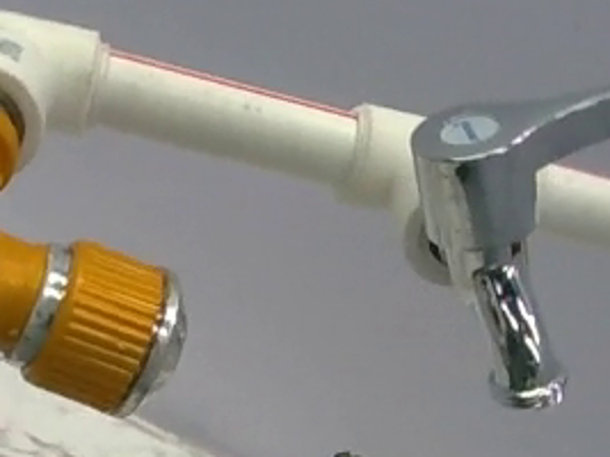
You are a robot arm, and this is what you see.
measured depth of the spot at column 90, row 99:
30.3 cm.
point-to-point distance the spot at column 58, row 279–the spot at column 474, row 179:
10.7 cm.
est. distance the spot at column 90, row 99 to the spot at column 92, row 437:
51.1 cm.
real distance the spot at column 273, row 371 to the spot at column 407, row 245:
45.9 cm.
